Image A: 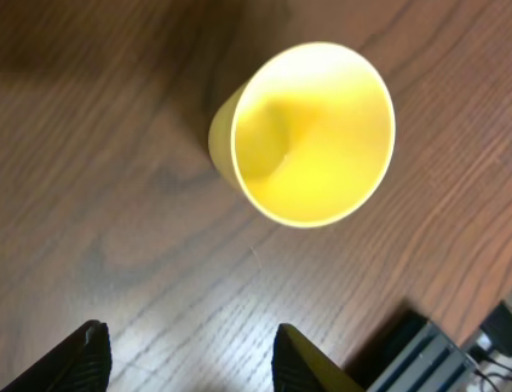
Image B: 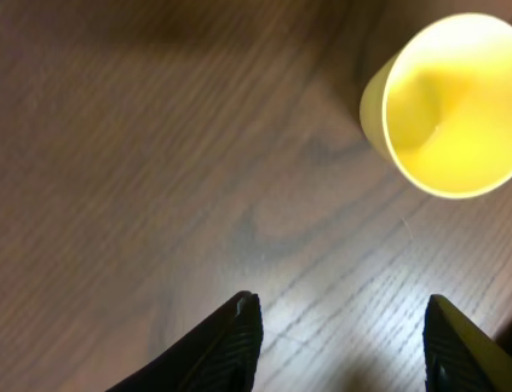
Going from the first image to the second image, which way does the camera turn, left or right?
left
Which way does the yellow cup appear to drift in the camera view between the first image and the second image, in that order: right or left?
right
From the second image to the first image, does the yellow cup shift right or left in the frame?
left
